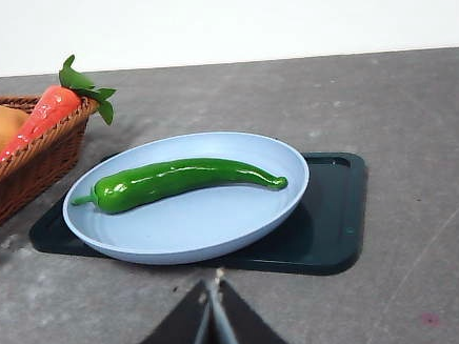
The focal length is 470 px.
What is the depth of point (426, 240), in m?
0.327
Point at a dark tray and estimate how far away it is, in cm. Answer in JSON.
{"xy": [331, 225], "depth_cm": 35.1}
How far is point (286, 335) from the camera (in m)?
0.276
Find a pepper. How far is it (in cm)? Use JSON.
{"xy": [179, 180], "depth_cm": 40.5}
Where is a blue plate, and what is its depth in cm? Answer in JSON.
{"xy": [182, 228], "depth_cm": 37.3}
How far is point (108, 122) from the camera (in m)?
0.542
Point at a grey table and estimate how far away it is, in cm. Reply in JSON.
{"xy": [456, 161], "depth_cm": 40.5}
